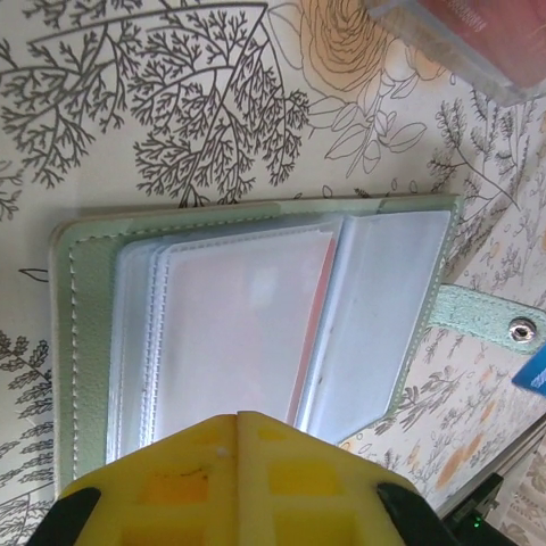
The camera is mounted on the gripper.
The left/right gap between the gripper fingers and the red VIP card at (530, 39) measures 8.9 cm to the right.
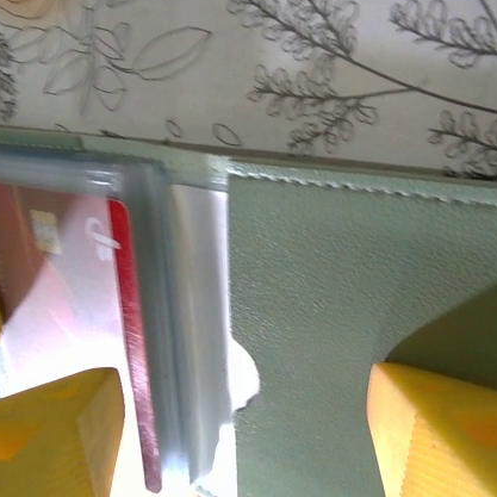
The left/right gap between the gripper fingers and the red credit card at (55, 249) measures 4.9 cm to the left.
